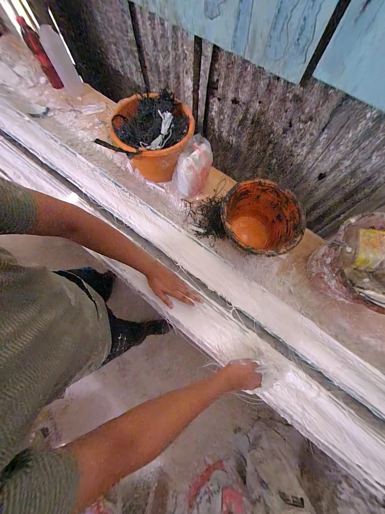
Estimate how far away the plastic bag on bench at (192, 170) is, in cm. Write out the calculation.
Endpoints: (203, 137), (183, 198)
Physical span ≈ 24.0 cm
Span in pixels = √((203 - 183)² + (198 - 137)²) = 64 px
Focal length ≈ 190 px
Depth = focal length × physical span / span in pixels = 190 × 24.0 / 64 = 71.2 cm
